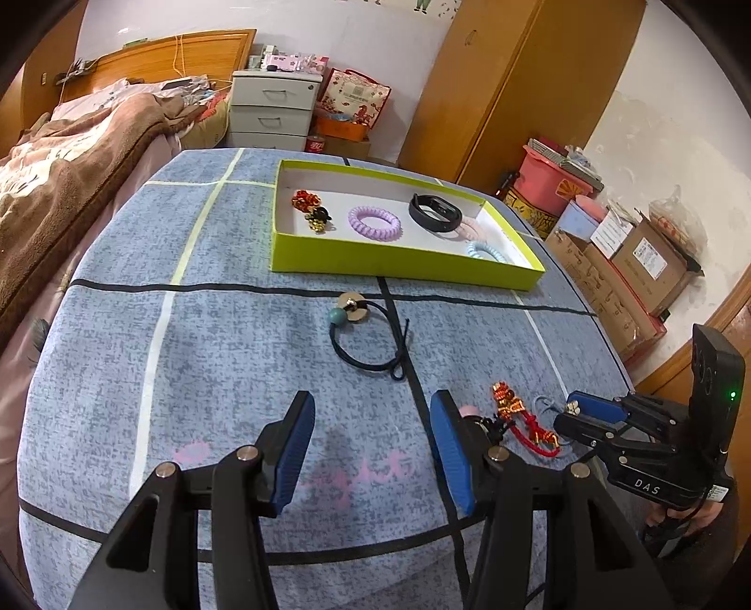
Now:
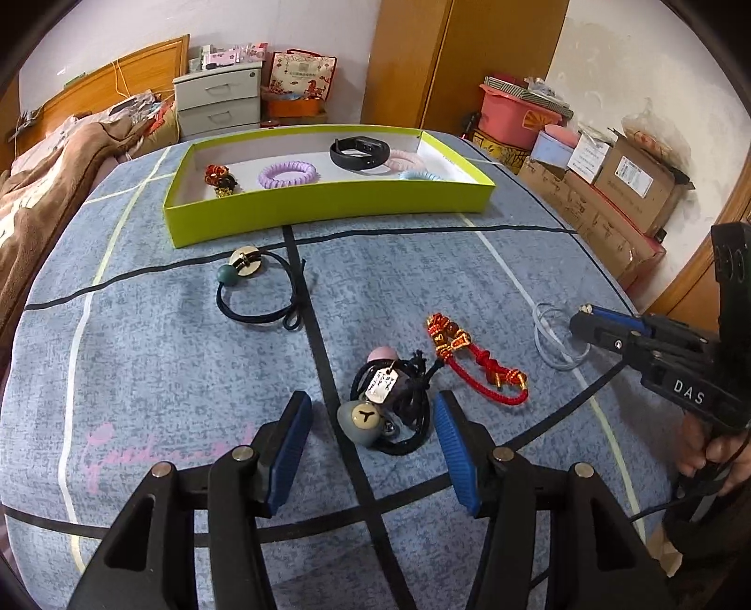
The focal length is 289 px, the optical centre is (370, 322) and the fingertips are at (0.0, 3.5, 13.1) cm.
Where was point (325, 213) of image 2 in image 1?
[415, 274]
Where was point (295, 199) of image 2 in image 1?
[399, 258]
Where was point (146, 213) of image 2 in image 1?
[229, 220]
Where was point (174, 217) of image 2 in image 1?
[282, 243]
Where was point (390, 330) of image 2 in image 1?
[468, 390]
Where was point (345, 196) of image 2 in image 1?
[437, 264]
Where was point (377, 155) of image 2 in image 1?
[451, 221]
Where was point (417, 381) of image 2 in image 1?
[496, 435]
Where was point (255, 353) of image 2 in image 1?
[368, 396]
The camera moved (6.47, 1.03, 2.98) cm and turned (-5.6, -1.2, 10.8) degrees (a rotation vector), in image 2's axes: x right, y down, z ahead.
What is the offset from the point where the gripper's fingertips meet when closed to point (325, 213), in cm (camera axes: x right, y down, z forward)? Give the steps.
Match in image 1: (415, 274)
Lens distortion: small
Corrected for the turn = (415, 274) rotated by (5.6, 1.2, -10.8) degrees = (410, 236)
Disparity in x = 410 - 325 = 85 px
Pixels from centre = 410 - 370 = 40 px
Depth = (focal length * move right - pixels from centre * move ahead) / disparity = (289 * 6.47 - 40 * 2.98) / 85 = (1869.83 - 119.2) / 85 = 1750.63 / 85 = 20.6 cm
Right of the camera ≈ -3.5 cm
Down from the camera ≈ -8.3 cm
Offset = (right, down, depth) - fingertips = (-3.5, -8.3, 20.6) - (0.0, 3.5, 13.1) = (-3.5, -11.8, 7.5) cm
Between the fingers? no
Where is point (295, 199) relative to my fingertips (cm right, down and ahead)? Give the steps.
Match in image 1: (399, 258)
Lens distortion: too large to triangulate
Depth by eye ≈ 17.8 cm
Right of the camera ≈ -5.1 cm
Down from the camera ≈ -8.4 cm
Offset = (right, down, depth) - fingertips = (-5.1, -8.4, 17.8) - (0.0, 3.5, 13.1) = (-5.1, -11.9, 4.7) cm
Between the fingers? no
